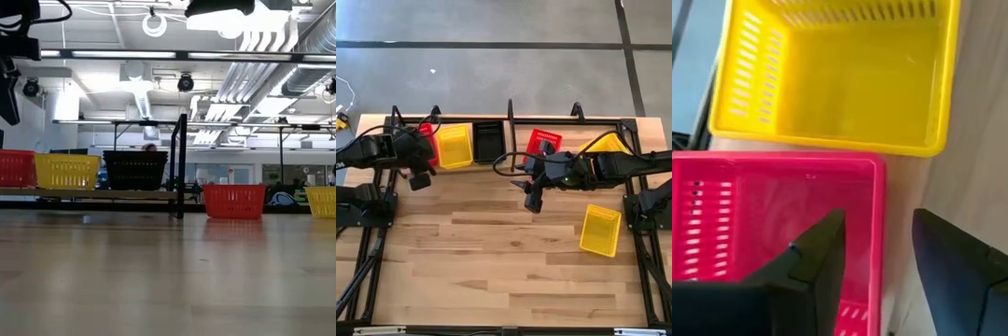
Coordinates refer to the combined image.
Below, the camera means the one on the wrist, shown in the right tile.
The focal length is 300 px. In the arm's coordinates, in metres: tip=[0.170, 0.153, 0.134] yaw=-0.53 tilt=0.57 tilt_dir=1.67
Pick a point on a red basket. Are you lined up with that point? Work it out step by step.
Red basket: at (772, 234)
Where the gripper would land: (934, 211)
Error right in the image ≈ -0.138 m
Error up in the image ≈ -0.019 m
Image right, in the arm's axes = (cos(yaw), sin(yaw)) = (cos(-0.53), sin(-0.53)) = (0.863, -0.506)
Image up, in the arm's axes = (-sin(yaw), cos(yaw)) = (0.506, 0.863)
Move = error right * image right + error up * image up = -0.138 * (0.863, -0.506) + (-0.019) * (0.506, 0.863) = (-0.129, 0.053) m
Goal = tip + move = (0.170, 0.153) + (-0.129, 0.053) = (0.041, 0.206) m
Length of the move = sqrt((-0.129)^2 + 0.053^2) = 0.139 m
Lined up (within 0.02 m)? 0.139 >= 0.02, so no
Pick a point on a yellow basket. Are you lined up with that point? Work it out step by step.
Yellow basket: at (837, 75)
Where the gripper would land: (934, 211)
Error right in the image ≈ -0.073 m
Error up in the image ≈ 0.116 m
Image right, in the arm's axes = (cos(yaw), sin(yaw)) = (cos(-0.53), sin(-0.53)) = (0.863, -0.506)
Image up, in the arm's axes = (-sin(yaw), cos(yaw)) = (0.506, 0.863)
Move = error right * image right + error up * image up = -0.073 * (0.863, -0.506) + 0.116 * (0.506, 0.863) = (-0.004, 0.137) m
Goal = tip + move = (0.170, 0.153) + (-0.004, 0.137) = (0.166, 0.290) m
Length of the move = sqrt((-0.004)^2 + 0.137^2) = 0.137 m
Lined up (within 0.02 m)? 0.137 >= 0.02, so no
